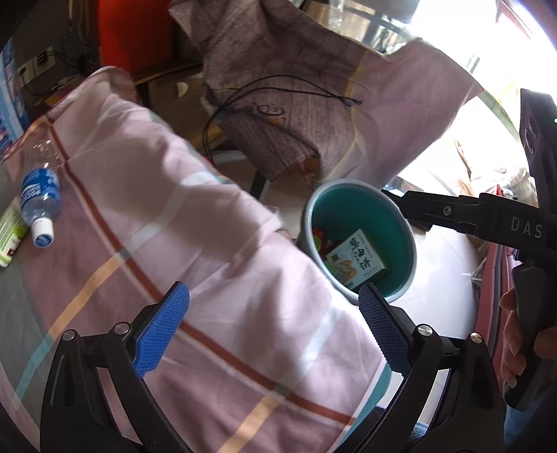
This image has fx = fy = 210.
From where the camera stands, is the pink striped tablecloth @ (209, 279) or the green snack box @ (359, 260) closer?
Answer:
pink striped tablecloth
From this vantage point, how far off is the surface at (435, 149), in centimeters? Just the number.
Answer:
142.8
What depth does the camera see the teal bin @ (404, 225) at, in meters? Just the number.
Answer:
0.364
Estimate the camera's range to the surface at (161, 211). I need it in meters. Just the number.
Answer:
0.203
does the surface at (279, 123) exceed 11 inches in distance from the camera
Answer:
Yes.
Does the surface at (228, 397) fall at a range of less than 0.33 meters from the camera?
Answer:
Yes.
